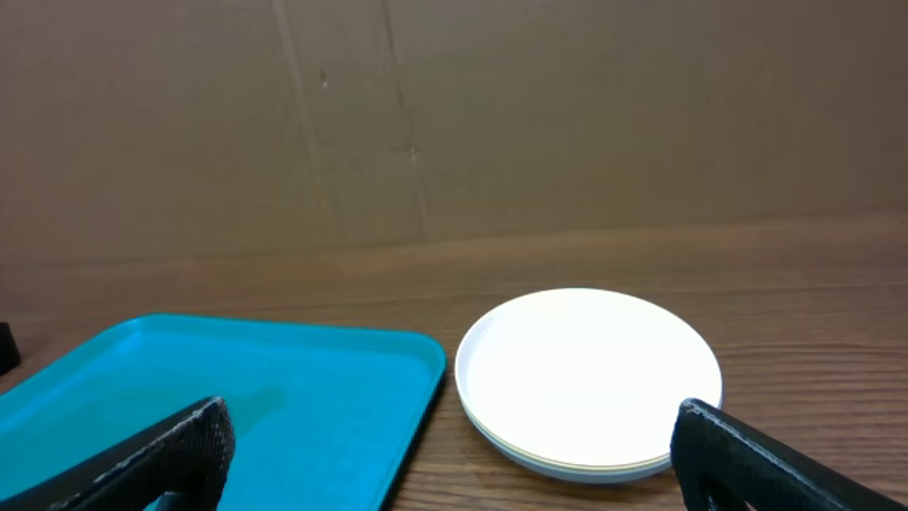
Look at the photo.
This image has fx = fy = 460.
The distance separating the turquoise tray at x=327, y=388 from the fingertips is 324 millimeters.
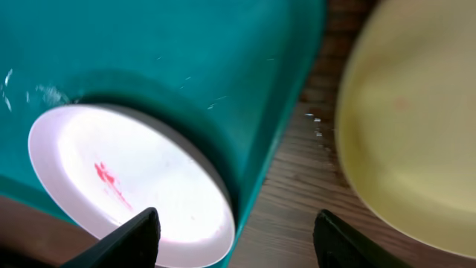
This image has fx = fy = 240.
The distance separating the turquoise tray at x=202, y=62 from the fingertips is 91 millimeters.
